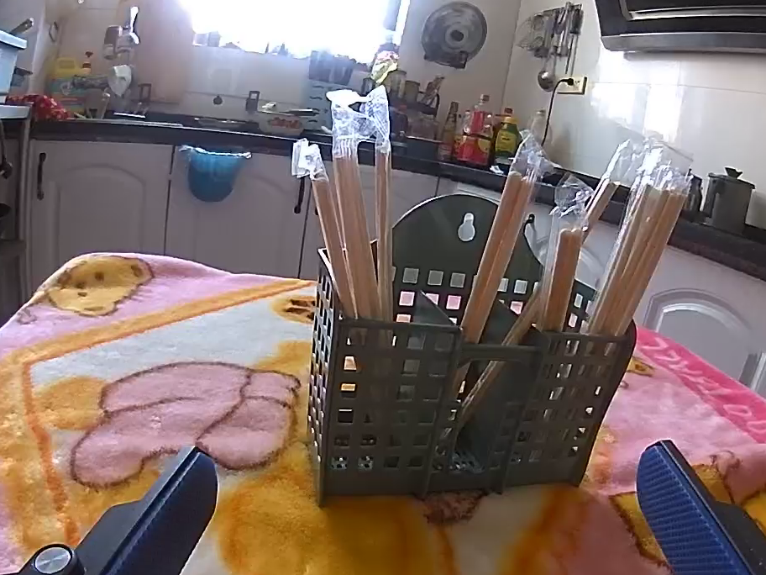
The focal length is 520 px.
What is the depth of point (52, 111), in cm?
101.9
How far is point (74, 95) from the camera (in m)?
1.343
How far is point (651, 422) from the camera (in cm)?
42.5
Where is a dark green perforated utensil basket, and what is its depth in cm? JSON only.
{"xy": [385, 394], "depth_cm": 25.3}
